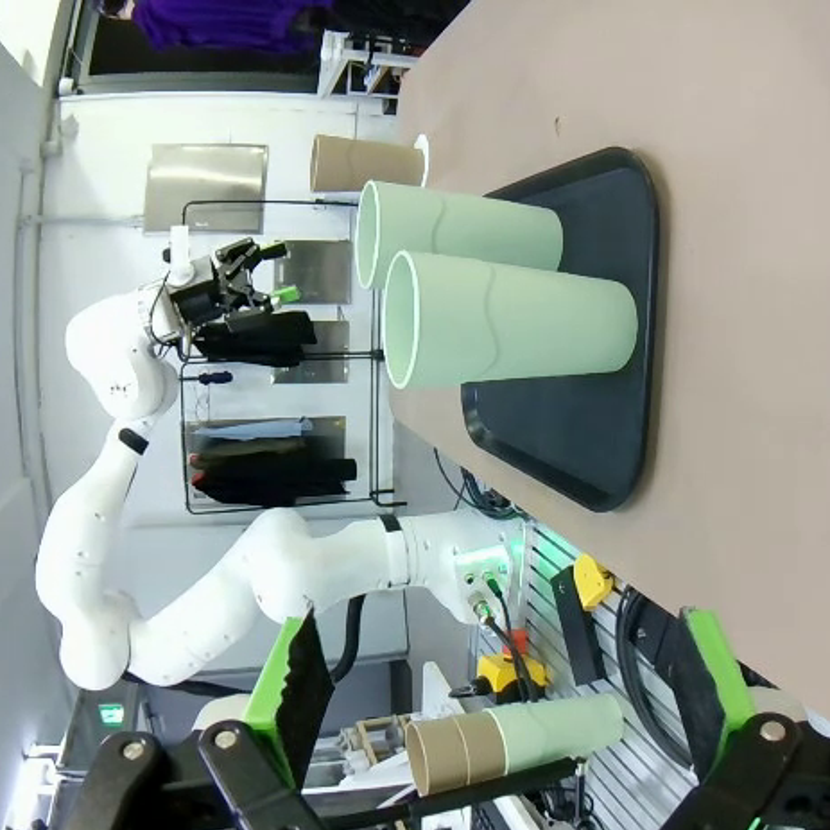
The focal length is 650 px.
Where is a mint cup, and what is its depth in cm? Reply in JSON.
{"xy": [400, 216], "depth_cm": 45.2}
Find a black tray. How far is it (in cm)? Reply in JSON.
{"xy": [572, 431], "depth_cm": 52.1}
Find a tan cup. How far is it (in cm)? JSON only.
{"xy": [345, 162], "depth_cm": 82.8}
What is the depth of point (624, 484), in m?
0.438
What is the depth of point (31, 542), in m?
3.294
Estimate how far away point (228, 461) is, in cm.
380.5
